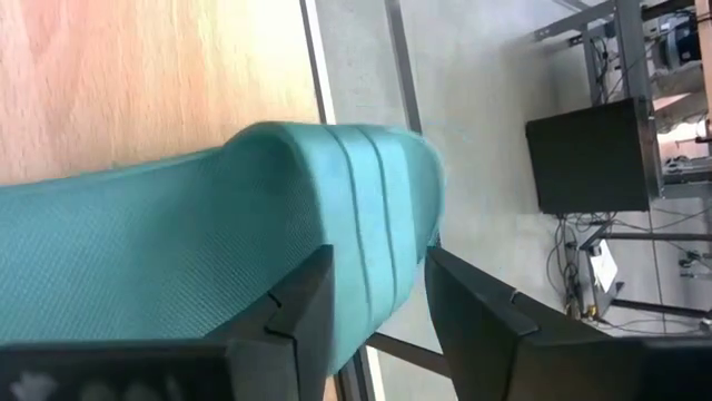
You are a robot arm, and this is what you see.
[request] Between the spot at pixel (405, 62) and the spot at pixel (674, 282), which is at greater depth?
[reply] spot at pixel (674, 282)
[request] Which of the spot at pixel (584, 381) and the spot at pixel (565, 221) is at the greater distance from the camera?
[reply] spot at pixel (565, 221)
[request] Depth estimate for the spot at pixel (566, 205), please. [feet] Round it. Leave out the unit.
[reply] 7
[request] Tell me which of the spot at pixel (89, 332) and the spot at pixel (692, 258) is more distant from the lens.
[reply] spot at pixel (692, 258)
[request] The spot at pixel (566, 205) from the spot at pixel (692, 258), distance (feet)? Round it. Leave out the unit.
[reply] 10
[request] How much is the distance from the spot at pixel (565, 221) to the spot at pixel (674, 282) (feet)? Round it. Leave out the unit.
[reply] 8
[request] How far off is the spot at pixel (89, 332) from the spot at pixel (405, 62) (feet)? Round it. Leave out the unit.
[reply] 5
